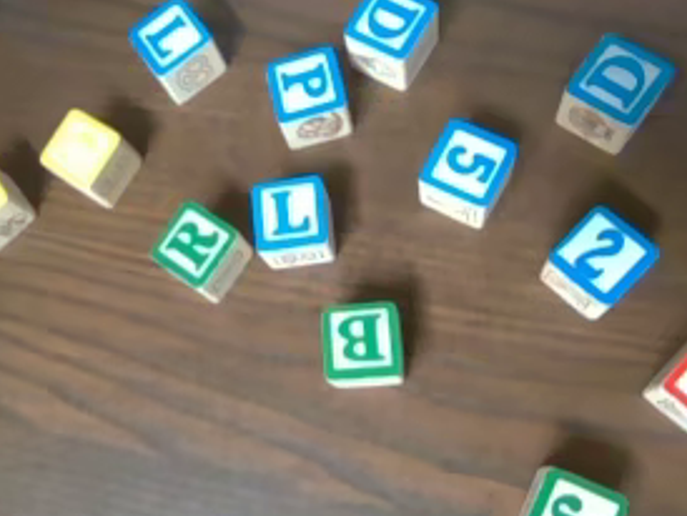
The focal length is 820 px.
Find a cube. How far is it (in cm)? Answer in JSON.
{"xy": [625, 76], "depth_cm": 31.7}
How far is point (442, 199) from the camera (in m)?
0.335
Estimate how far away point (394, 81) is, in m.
0.364
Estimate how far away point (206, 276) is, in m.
0.344
